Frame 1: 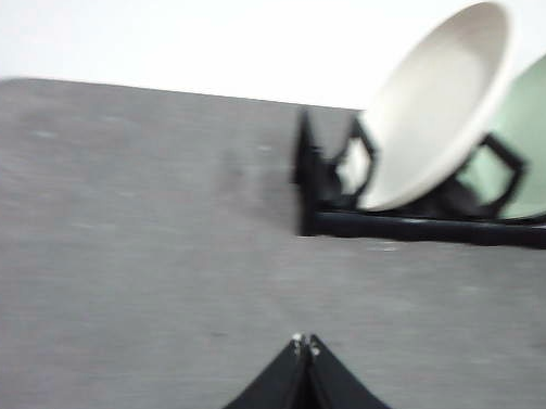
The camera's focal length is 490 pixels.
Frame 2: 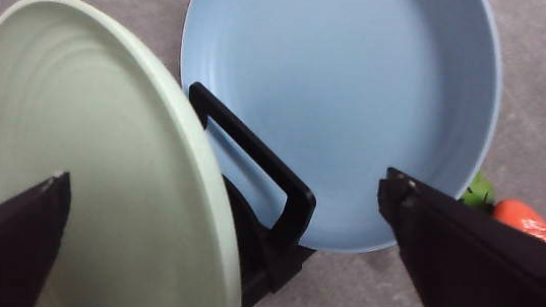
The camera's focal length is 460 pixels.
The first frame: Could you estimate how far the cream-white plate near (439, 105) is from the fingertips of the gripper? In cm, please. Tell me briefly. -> That's about 37.3 cm.
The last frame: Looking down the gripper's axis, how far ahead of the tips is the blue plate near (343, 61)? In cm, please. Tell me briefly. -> 13.9 cm along the approach axis.
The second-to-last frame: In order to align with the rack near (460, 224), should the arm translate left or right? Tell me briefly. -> The answer is right.
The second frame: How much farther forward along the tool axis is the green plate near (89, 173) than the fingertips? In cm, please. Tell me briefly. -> Approximately 6.5 cm.
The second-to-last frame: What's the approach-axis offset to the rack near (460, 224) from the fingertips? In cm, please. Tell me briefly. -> Estimated 31.6 cm.
